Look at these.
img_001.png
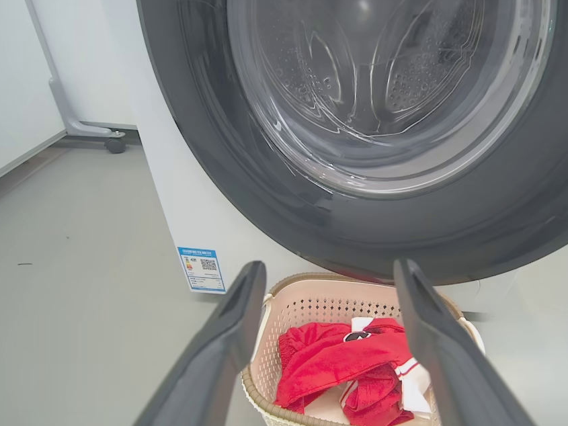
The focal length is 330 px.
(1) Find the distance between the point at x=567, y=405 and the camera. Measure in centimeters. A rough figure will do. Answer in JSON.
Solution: {"result_cm": 39}
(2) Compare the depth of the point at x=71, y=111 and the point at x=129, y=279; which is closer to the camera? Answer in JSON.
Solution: {"result": "point at x=129, y=279"}
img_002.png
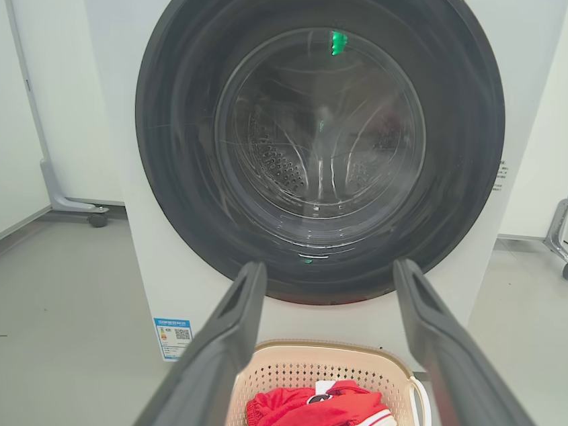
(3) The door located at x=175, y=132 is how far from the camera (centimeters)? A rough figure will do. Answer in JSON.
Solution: {"result_cm": 42}
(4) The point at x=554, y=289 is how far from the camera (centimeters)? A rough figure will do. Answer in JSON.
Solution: {"result_cm": 79}
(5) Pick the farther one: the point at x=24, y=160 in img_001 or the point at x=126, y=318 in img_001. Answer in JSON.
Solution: {"result": "point at x=24, y=160 in img_001"}
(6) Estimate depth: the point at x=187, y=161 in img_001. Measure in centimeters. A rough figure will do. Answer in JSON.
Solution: {"result_cm": 41}
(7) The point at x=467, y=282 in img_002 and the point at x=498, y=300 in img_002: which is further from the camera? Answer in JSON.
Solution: {"result": "point at x=498, y=300 in img_002"}
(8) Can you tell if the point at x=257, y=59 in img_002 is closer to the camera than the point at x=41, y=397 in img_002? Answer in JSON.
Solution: {"result": true}
